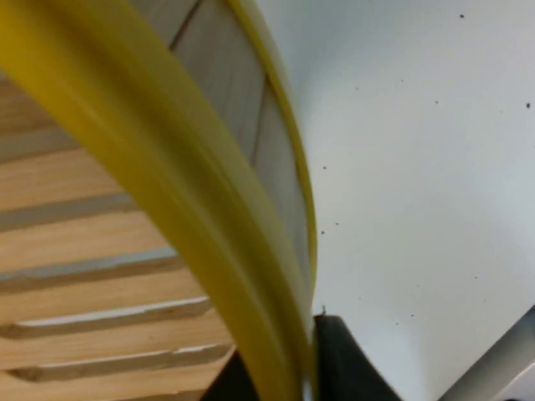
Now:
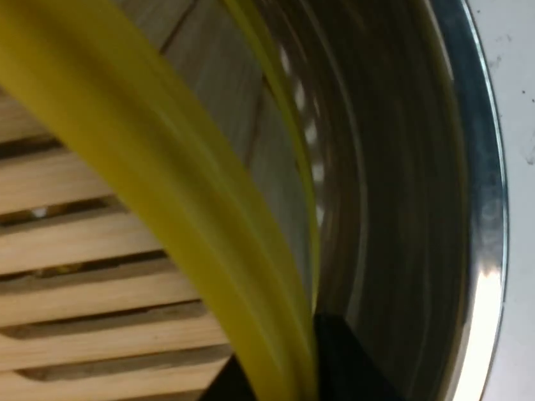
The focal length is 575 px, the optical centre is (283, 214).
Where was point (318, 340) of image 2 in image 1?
on the gripper
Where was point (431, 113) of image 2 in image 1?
out of view
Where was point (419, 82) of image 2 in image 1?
out of view
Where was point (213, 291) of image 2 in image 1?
moved
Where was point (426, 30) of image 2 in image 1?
out of view
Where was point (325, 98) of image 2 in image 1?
out of view
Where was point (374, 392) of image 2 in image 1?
on the gripper
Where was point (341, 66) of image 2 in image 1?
out of view
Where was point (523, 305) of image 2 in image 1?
out of view
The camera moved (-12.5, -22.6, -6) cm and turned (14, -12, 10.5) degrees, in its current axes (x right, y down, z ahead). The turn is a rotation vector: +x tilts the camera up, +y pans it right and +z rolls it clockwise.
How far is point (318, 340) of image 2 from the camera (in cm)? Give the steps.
In image 1: it moves with the camera, so can't triangulate
Depth by eye ~ 10.2 cm
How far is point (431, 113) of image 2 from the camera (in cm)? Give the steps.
In image 1: out of view, so can't triangulate
Depth by eye ~ 14.4 cm
